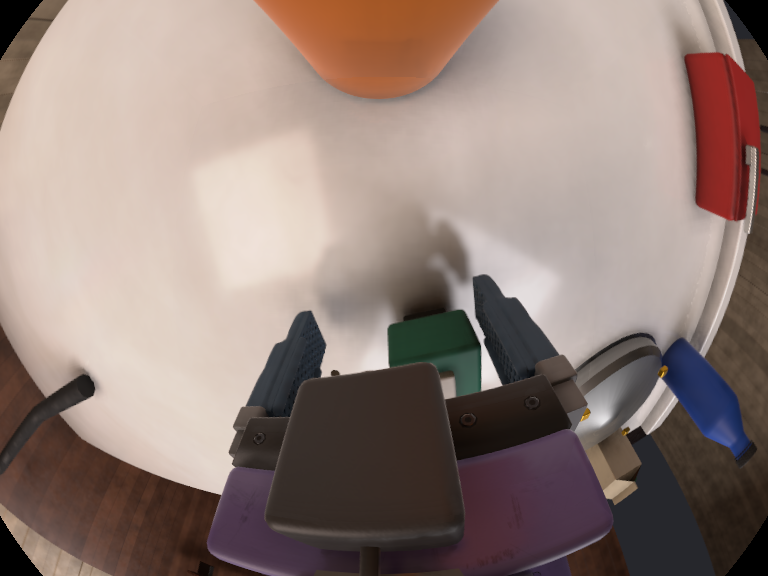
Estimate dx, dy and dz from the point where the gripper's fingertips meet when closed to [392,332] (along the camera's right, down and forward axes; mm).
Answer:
(-1, 11, -2)

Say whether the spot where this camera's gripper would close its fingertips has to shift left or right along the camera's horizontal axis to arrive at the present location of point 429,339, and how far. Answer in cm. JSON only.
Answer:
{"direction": "right", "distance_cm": 1.8}

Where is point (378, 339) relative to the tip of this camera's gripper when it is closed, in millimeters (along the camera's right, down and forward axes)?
(-10, 22, 34)

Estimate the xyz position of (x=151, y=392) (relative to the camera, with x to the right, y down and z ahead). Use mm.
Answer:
(-304, 137, 240)

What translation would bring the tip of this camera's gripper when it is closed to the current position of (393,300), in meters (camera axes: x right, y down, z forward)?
(0.000, -0.007, 0.019)

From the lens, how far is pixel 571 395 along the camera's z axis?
0.212 ft

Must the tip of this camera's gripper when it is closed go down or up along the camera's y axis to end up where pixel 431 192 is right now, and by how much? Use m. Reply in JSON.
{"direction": "up", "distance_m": 0.069}

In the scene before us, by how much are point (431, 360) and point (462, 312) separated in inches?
1.57

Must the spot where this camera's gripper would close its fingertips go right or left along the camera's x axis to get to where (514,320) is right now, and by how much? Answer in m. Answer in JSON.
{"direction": "right", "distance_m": 0.048}

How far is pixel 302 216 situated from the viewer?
149 mm

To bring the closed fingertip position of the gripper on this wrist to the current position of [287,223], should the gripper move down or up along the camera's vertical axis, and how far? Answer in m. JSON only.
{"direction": "up", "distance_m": 0.054}

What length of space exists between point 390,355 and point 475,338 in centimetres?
4.6

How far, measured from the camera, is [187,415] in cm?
25.5

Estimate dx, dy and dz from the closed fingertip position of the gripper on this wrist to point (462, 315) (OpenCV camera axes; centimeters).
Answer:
(4.0, 0.1, -0.4)

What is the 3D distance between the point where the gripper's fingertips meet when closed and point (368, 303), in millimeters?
26

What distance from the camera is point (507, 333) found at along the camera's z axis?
0.099 metres

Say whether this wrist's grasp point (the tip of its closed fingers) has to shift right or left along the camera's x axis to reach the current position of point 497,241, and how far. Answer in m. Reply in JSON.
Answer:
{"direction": "right", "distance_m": 0.065}

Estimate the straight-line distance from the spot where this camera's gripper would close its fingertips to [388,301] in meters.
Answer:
0.020

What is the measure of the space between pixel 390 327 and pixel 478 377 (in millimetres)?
60

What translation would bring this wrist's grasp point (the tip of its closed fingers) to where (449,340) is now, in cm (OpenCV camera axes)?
(2.8, 1.3, -2.0)
